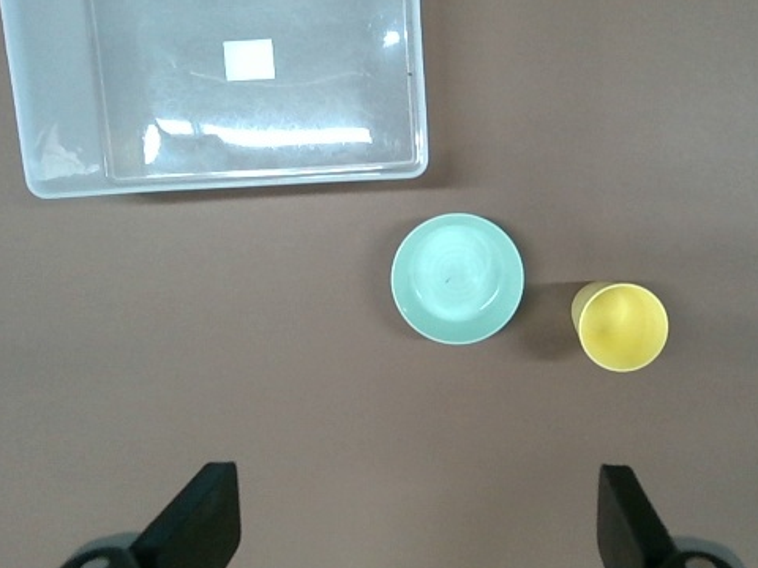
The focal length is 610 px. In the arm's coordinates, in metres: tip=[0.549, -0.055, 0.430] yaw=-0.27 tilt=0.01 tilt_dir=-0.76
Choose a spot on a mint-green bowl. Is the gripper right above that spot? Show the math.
Mint-green bowl: at (457, 267)
Going straight down, the gripper lands at: (441, 292)
Gap right in the picture ≈ 0.015 m
Gap up in the picture ≈ 0.024 m
Picture right, in the arm's axes = (cos(yaw), sin(yaw)) = (cos(-0.27), sin(-0.27)) = (0.964, -0.267)
Picture up, in the arm's axes = (-sin(yaw), cos(yaw)) = (0.267, 0.964)
Move = gap right × picture right + gap up × picture up = 0.015 × (0.964, -0.267) + 0.024 × (0.267, 0.964) = (0.021, 0.019) m
New position = tip + move = (0.549, -0.055) + (0.021, 0.019) = (0.570, -0.036) m
Length of the move = √(0.021² + 0.019²) = 0.028 m
Lined up (within 0.02 m)? 0.028 ≥ 0.02, so no
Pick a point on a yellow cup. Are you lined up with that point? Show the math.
Yellow cup: at (621, 322)
Going straight down, the gripper lands at: (441, 292)
Gap right in the picture ≈ 0.169 m
Gap up in the picture ≈ -0.030 m
Picture right, in the arm's axes = (cos(yaw), sin(yaw)) = (cos(-0.27), sin(-0.27)) = (0.964, -0.267)
Picture up, in the arm's axes = (-sin(yaw), cos(yaw)) = (0.267, 0.964)
Move = gap right × picture right + gap up × picture up = 0.169 × (0.964, -0.267) + (-0.030) × (0.267, 0.964) = (0.155, -0.074) m
New position = tip + move = (0.549, -0.055) + (0.155, -0.074) = (0.704, -0.129) m
Length of the move = √(0.155² + (-0.074)²) = 0.172 m
Lined up (within 0.02 m)? 0.172 ≥ 0.02, so no
